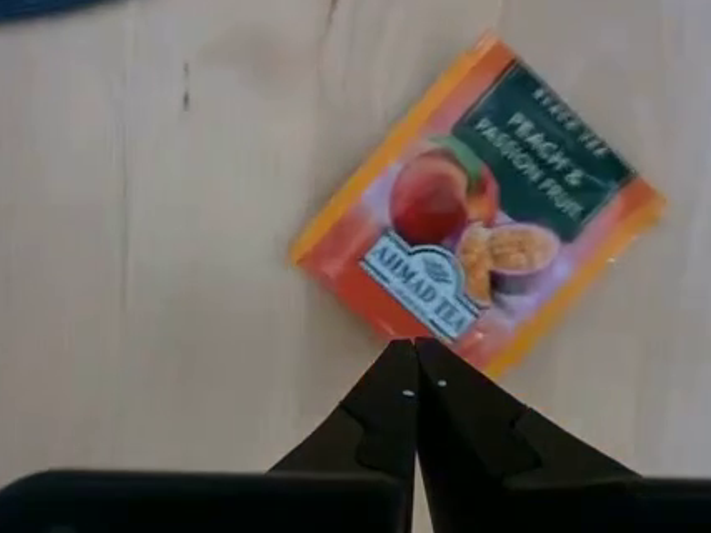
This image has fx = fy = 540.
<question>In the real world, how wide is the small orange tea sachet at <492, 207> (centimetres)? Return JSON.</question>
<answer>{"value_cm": 7.5}</answer>
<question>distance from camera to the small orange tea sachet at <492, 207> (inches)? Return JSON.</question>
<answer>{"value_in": 5.6}</answer>
